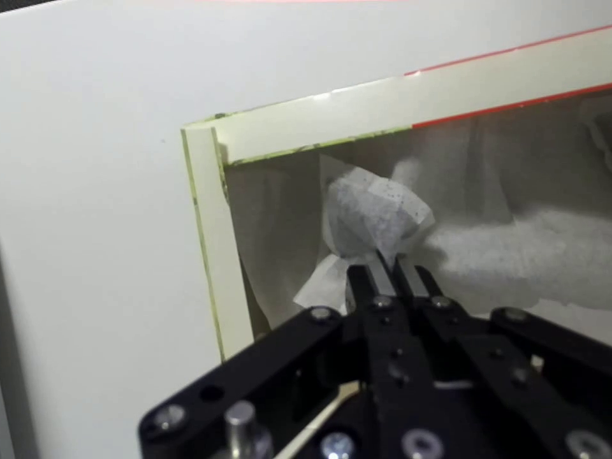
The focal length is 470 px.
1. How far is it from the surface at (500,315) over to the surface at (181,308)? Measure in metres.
That's roughly 0.259 metres.
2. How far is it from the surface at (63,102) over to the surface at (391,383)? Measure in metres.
That's roughly 0.335 metres.
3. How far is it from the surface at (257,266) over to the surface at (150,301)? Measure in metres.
That's roughly 0.170 metres.
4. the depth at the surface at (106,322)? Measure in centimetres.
35.5 centimetres.
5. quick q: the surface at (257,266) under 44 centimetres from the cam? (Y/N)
Y
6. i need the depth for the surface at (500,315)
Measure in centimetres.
Depth: 12.3 centimetres.
